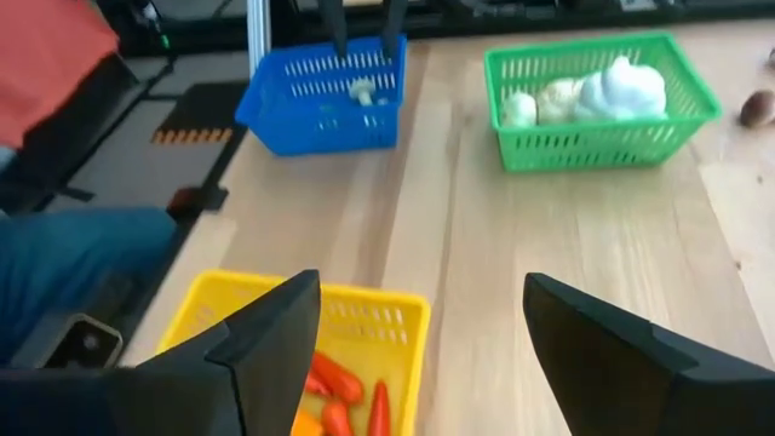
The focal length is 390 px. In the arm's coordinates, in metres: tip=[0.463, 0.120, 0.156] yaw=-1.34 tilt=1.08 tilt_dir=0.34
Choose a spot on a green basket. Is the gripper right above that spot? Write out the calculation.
Green basket: at (638, 141)
Going straight down, the gripper lands at: (461, 425)
Gap right in the picture ≈ 0.153 m
Gap up in the picture ≈ 0.175 m
Picture right, in the arm's axes = (cos(yaw), sin(yaw)) = (cos(-1.34), sin(-1.34)) = (0.229, -0.973)
Picture up, in the arm's axes = (-sin(yaw), cos(yaw)) = (0.973, 0.229)
Move = gap right * picture right + gap up * picture up = 0.153 * (0.229, -0.973) + 0.175 * (0.973, 0.229) = (0.205, -0.109) m
Goal = tip + move = (0.463, 0.120) + (0.205, -0.109) = (0.668, 0.011) m
Length of the move = sqrt(0.205^2 + (-0.109)^2) = 0.232 m
Lined up (within 0.02 m)? 0.232 >= 0.02, so no
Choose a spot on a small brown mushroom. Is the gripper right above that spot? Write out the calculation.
Small brown mushroom: at (757, 113)
Going straight down, the gripper lands at: (461, 425)
Gap right in the picture ≈ 0.263 m
Gap up in the picture ≈ 0.214 m
Picture right, in the arm's axes = (cos(yaw), sin(yaw)) = (cos(-1.34), sin(-1.34)) = (0.229, -0.973)
Picture up, in the arm's axes = (-sin(yaw), cos(yaw)) = (0.973, 0.229)
Move = gap right * picture right + gap up * picture up = 0.263 * (0.229, -0.973) + 0.214 * (0.973, 0.229) = (0.268, -0.207) m
Goal = tip + move = (0.463, 0.120) + (0.268, -0.207) = (0.731, -0.087) m
Length of the move = sqrt(0.268^2 + (-0.207)^2) = 0.339 m
Lined up (within 0.02 m)? 0.339 >= 0.02, so no
